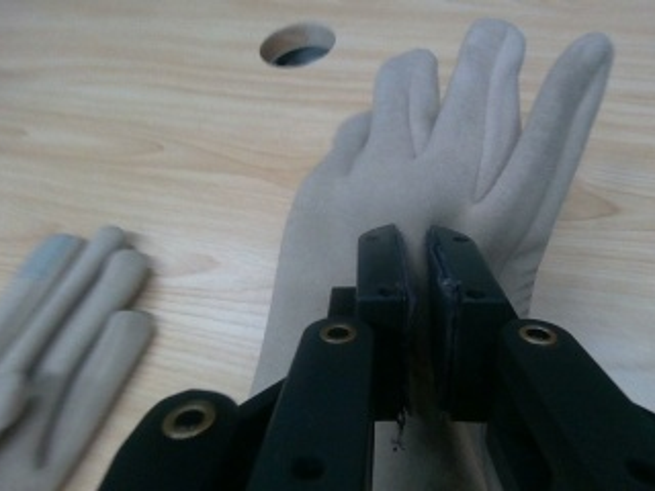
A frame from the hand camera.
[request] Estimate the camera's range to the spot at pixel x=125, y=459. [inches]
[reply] 2.1 in
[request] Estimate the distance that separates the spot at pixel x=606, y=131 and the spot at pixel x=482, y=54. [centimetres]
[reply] 9.1 cm
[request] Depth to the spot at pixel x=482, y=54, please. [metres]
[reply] 0.159 m
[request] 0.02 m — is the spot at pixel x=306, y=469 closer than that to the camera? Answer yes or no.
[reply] no
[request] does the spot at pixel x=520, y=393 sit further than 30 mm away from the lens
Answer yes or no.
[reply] yes
